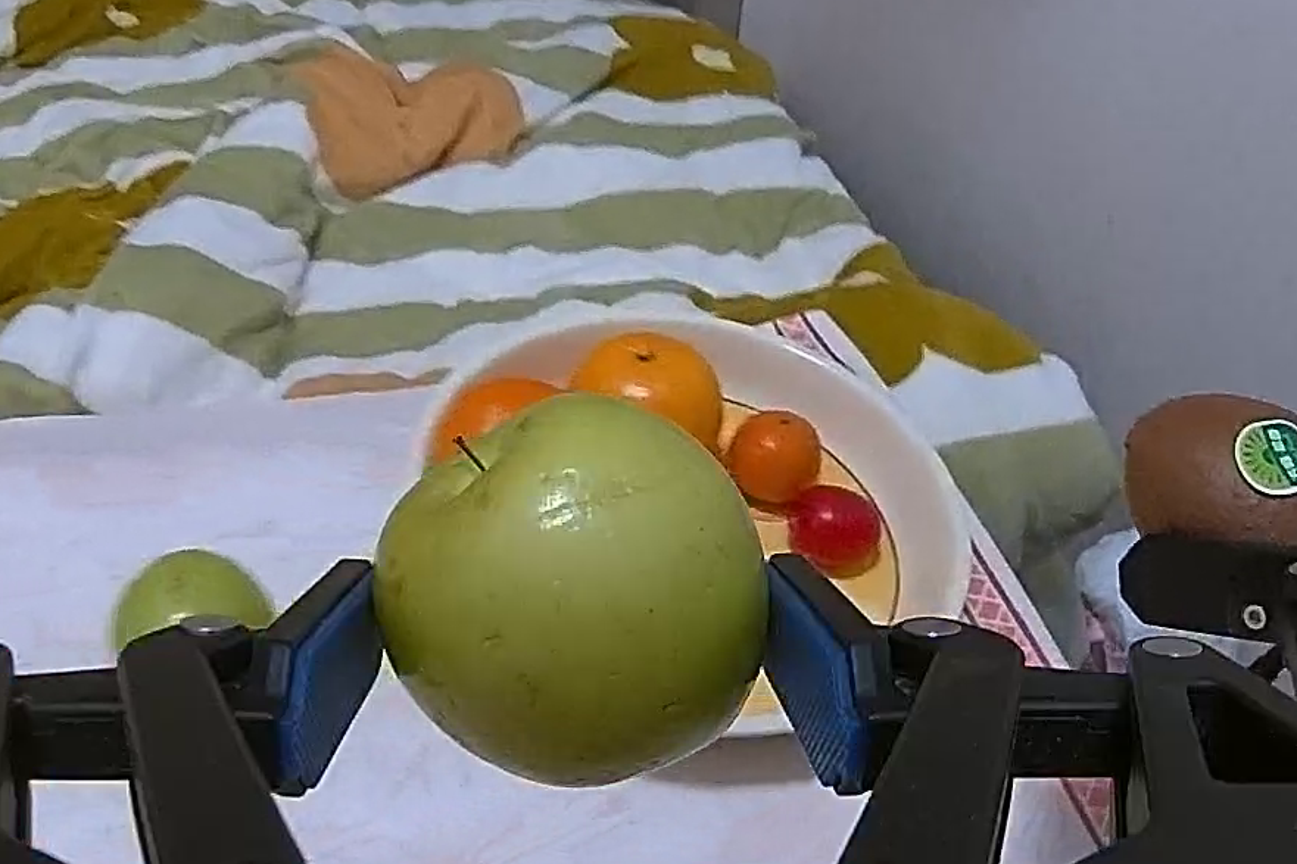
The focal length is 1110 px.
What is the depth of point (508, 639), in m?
0.124
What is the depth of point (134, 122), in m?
0.915
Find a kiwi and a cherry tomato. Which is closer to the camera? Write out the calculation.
Kiwi: pixel (1207, 465), depth ~ 19.1 cm
Cherry tomato: pixel (832, 526), depth ~ 38.2 cm
Compare the depths: 19.1 < 38.2
Closer to the camera: kiwi
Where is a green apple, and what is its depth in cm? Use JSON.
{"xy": [177, 585], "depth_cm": 29.7}
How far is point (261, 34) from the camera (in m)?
1.094
